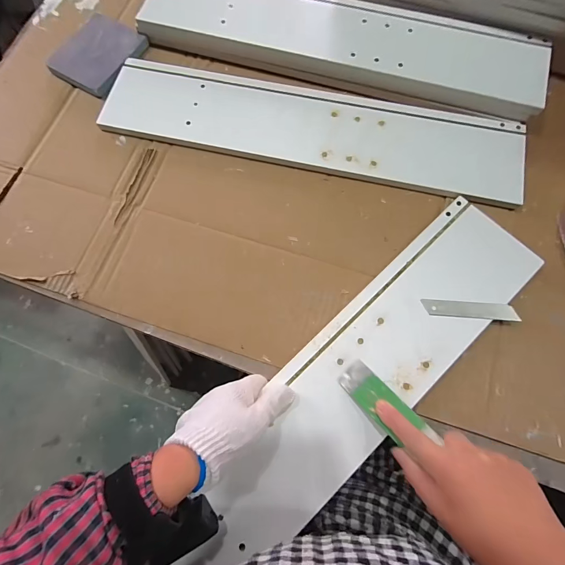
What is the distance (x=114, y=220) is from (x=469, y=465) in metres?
0.45

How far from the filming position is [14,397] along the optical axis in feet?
3.75

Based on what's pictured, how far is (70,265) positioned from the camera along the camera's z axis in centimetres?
40.0

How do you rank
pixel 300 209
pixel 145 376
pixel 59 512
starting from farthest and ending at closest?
pixel 145 376 > pixel 300 209 > pixel 59 512

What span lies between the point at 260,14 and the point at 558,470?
2.205 feet

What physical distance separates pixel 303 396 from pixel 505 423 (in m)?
0.21

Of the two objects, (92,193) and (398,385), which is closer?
(398,385)

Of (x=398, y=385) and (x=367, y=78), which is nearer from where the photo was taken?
(x=398, y=385)

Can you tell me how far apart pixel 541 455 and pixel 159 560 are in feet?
1.23

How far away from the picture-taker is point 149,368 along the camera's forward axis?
1.12 metres

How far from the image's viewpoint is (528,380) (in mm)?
349

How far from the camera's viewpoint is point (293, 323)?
0.37 meters

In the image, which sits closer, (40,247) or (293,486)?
(293,486)

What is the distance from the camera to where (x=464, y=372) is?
0.35m

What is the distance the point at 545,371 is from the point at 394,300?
0.18 metres

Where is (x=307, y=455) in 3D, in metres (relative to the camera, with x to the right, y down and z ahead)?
(0.025, 0.173, 0.322)

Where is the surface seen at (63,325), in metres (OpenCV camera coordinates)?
(-0.864, 0.170, 1.271)

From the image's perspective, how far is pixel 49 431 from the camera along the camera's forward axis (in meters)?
1.18

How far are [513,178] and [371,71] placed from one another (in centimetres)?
23.1

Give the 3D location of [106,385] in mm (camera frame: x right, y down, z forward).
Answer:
(-618, 361, 1126)

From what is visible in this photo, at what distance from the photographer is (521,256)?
1.189 feet

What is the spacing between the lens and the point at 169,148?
44.2 cm

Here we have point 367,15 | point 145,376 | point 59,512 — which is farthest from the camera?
point 145,376
